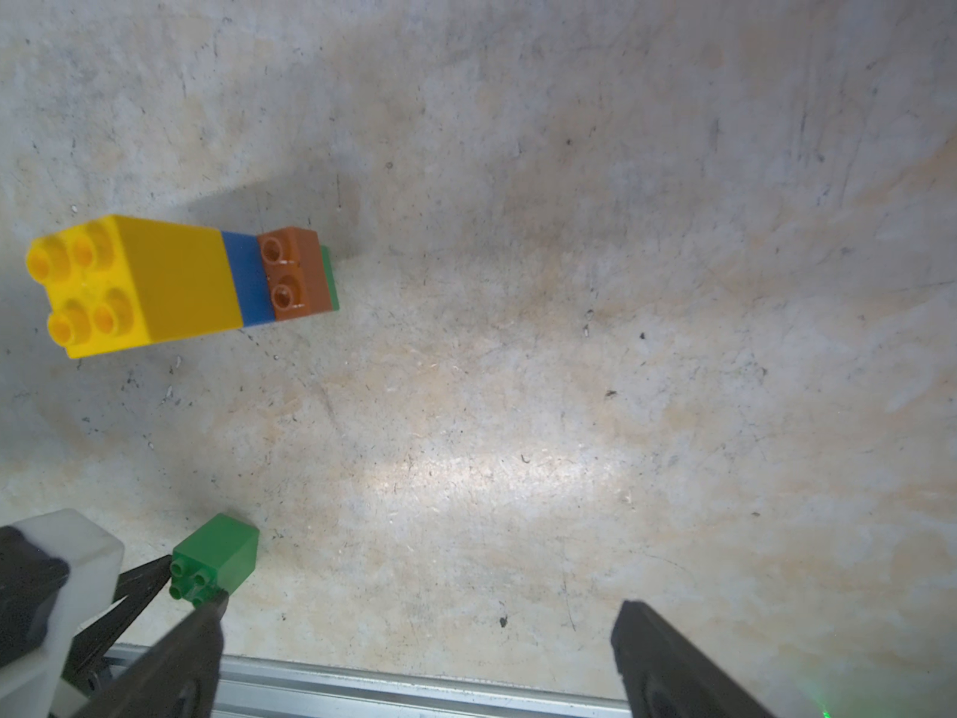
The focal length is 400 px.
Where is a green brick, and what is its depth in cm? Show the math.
Location: (214, 557)
Edge pixels: (191, 534), (235, 589)
Apparent size = sqrt((235 - 191)^2 + (589 - 534)^2) = 70 px
True size: about 4.1 cm
Depth = focal length * true size / apparent size = 400 * 4.1 / 70 = 23.4 cm
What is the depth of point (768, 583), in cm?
19.4
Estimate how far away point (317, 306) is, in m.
0.165
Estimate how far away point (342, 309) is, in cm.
21.6
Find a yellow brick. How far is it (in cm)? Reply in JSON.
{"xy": [134, 277], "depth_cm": 10.8}
